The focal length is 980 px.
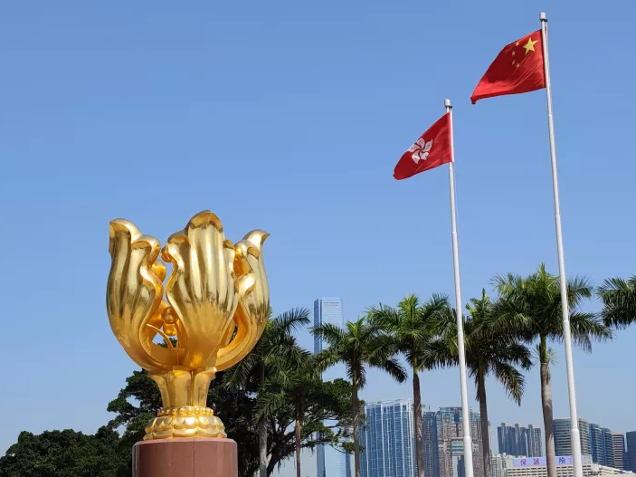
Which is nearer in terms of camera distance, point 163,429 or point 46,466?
point 163,429

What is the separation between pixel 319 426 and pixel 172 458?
26.0 meters

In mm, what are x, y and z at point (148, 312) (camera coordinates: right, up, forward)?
(-2762, -1212, 15974)

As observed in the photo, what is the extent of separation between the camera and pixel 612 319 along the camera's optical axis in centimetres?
3040

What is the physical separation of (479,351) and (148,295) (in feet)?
59.4

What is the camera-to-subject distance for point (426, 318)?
3306 cm

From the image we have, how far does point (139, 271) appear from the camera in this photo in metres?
16.1

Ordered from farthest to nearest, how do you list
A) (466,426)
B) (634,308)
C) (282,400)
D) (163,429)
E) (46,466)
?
(46,466) → (282,400) → (634,308) → (466,426) → (163,429)

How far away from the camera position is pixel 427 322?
33.0 meters

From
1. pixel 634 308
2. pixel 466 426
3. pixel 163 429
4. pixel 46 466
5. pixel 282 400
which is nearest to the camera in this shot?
pixel 163 429

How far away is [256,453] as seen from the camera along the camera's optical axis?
42.4 m

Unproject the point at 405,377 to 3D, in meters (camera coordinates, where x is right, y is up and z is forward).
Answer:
(3.04, -4.83, 33.76)

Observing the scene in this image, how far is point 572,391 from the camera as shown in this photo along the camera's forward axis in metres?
21.4

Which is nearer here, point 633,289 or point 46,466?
point 633,289

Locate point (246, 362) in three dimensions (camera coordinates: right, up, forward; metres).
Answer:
(-2.78, -4.83, 38.03)

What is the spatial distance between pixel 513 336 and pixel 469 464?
6.74 m

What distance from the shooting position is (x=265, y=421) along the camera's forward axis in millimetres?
36627

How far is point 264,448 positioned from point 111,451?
32.8ft

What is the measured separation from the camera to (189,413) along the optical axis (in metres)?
15.9

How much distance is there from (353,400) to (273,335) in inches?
172

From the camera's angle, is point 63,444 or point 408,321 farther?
point 63,444

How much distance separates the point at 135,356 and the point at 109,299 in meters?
1.04

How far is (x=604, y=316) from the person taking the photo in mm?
30300
